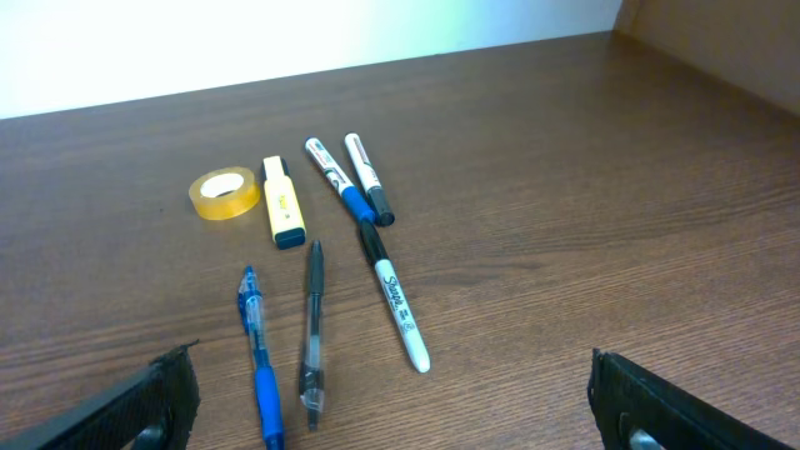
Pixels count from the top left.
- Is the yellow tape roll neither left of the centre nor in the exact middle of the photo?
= no
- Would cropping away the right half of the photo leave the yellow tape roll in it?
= yes
